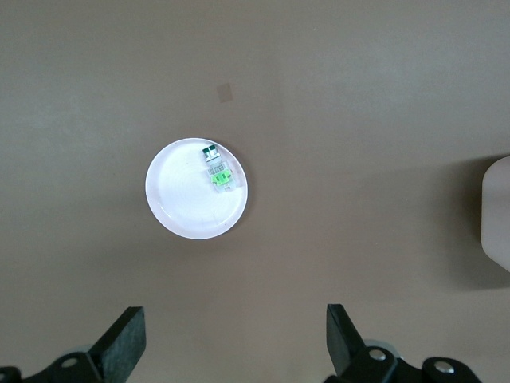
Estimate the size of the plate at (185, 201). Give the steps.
Actual size ≈ 18.5 cm
Edge pixels: (146, 188), (247, 188)
Size in the image = 247 − 146 = 101 px
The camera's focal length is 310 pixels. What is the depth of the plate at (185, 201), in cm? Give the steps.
Distance from the camera = focal length × actual size / size in the image = 310 × 18.5 / 101 = 56.8 cm
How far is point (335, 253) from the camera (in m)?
0.586
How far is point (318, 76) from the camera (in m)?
0.525
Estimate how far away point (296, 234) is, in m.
0.581
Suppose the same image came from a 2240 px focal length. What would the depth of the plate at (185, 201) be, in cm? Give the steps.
Distance from the camera = focal length × actual size / size in the image = 2240 × 18.5 / 101 = 410.3 cm
